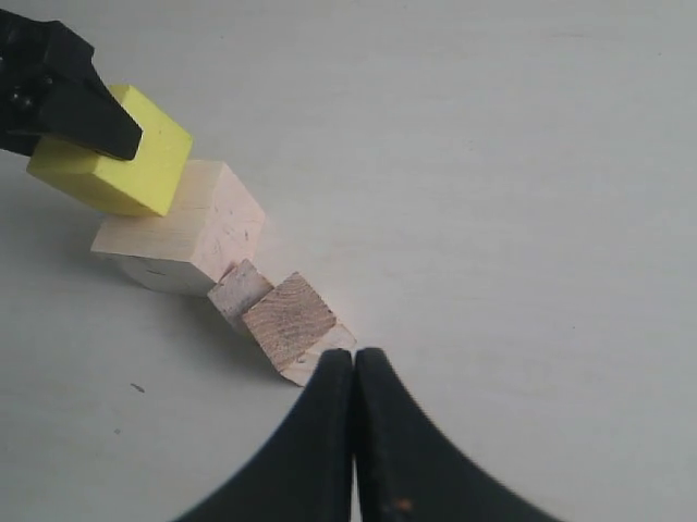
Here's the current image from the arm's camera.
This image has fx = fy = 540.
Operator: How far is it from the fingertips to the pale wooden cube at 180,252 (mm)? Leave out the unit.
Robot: 260
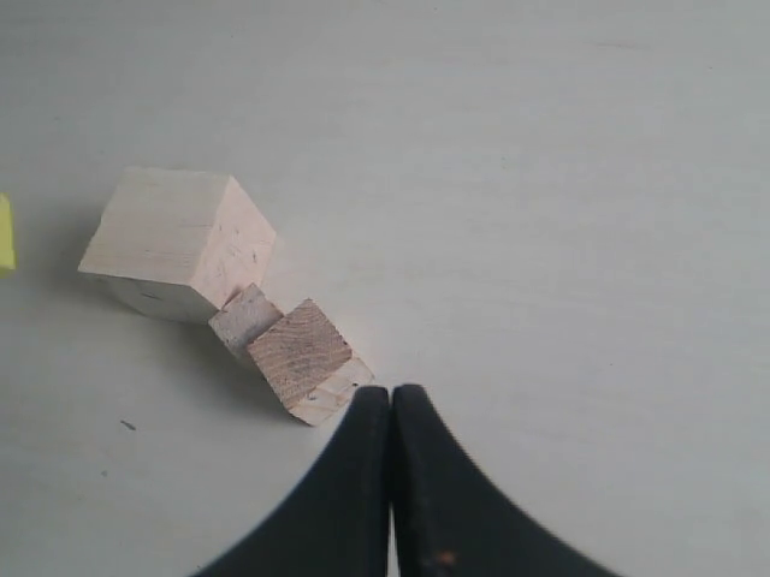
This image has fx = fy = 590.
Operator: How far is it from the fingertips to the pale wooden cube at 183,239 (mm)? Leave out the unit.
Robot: 274
